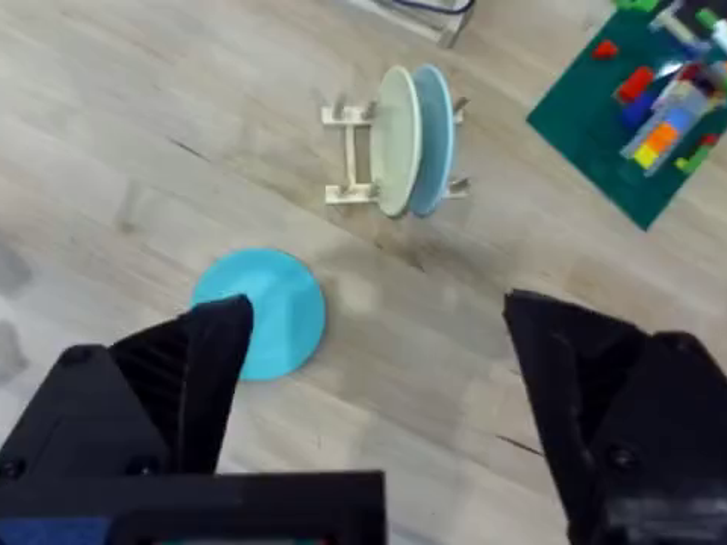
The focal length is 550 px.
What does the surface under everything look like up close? It has a pale wood-grain look with a few dark streaks.
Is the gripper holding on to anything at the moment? No, nothing.
Depth estimate for the turquoise plate at 264,309, please. Reply in plain English. Somewhere near 19.1 inches.
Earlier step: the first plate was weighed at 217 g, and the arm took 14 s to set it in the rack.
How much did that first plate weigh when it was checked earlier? The first plate weighed 217 g.
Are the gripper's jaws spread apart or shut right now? The gripper is open, with a wide gap between its jaws.
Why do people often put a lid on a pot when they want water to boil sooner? A lid traps heat and steam, so the water warms up faster.
